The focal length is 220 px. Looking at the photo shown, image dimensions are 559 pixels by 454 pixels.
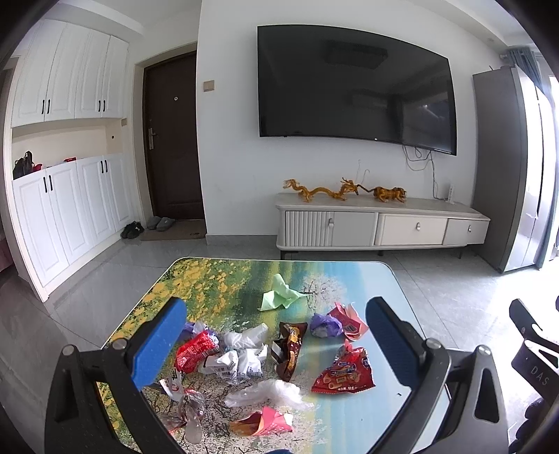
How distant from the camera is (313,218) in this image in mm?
1269

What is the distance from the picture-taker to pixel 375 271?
0.486 m

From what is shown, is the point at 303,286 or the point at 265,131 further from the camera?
the point at 265,131

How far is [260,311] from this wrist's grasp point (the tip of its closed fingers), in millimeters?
285

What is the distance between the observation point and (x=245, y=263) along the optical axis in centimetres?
55.7

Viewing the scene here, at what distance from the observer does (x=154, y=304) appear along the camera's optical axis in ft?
1.310

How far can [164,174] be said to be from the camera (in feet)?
7.103

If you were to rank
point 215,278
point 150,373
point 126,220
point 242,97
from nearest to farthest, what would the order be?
1. point 150,373
2. point 215,278
3. point 242,97
4. point 126,220

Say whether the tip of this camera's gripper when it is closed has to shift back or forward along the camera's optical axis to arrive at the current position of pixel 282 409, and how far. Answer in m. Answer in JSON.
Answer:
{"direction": "forward", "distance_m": 0.078}

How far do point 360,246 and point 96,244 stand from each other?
232.6 cm

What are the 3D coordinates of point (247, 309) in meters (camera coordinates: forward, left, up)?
(0.397, 0.056, -0.143)

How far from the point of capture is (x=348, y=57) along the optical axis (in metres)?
1.029

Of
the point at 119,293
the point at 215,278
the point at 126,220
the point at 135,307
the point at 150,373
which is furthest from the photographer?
the point at 126,220

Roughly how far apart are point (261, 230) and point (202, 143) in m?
0.810

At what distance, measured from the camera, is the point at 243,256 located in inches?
60.04

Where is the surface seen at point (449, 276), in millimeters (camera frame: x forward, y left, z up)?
(1128, -1221, -291)

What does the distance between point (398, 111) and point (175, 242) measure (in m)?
2.128

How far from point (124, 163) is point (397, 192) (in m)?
2.667

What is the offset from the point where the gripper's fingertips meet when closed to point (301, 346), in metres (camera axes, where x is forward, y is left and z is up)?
(0.164, -0.038, -0.134)

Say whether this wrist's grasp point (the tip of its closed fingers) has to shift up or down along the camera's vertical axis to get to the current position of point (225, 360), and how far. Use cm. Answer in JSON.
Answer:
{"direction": "down", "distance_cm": 12.4}

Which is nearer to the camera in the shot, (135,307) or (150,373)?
(150,373)

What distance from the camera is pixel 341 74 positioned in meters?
1.093

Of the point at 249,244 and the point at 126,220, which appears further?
the point at 126,220

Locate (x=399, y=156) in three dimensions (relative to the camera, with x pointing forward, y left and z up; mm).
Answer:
(1346, -921, 596)

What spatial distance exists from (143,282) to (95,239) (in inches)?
36.12

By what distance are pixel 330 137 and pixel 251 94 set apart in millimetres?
634

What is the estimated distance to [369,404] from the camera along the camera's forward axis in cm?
19.7
